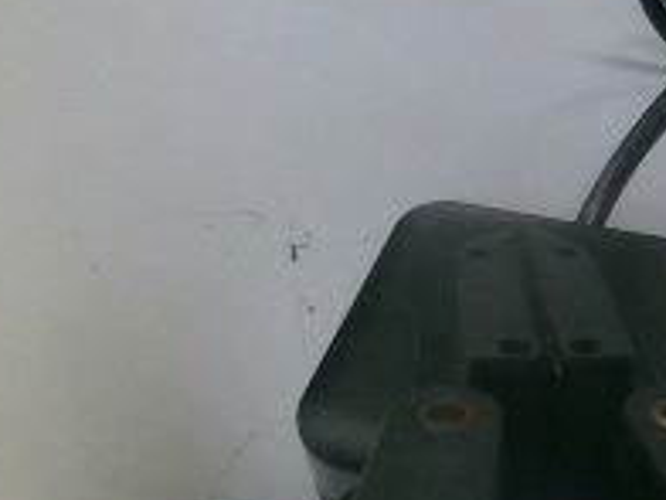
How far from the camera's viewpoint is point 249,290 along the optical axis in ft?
0.701

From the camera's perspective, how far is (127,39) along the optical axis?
341 mm

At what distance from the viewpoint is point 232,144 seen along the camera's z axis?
0.269 metres

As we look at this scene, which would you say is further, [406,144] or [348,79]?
[348,79]

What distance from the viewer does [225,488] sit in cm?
16.9

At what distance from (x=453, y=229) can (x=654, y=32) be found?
0.714 feet

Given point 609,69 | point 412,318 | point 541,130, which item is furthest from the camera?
point 609,69

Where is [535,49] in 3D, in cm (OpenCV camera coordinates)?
(8.2, -8.1, 29.0)

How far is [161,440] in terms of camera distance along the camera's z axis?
182mm

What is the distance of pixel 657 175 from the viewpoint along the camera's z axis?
0.224m

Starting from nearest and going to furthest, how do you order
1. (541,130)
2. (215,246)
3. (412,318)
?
(412,318) → (215,246) → (541,130)

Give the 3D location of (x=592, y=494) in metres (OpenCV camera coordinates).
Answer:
(0.028, 0.026, 0.075)

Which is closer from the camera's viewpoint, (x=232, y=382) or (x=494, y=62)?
(x=232, y=382)

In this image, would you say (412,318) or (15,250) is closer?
(412,318)

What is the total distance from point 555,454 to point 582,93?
0.703 feet

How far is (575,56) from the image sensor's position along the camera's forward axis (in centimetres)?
28.3

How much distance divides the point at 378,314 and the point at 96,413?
4.20 inches

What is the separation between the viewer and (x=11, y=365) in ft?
0.680

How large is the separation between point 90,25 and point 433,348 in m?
0.310

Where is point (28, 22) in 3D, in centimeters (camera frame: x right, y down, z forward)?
(-13.8, -10.5, 36.7)

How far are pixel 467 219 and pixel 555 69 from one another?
6.91 inches

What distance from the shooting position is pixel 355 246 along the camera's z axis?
0.220 meters

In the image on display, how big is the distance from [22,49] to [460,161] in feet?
0.693
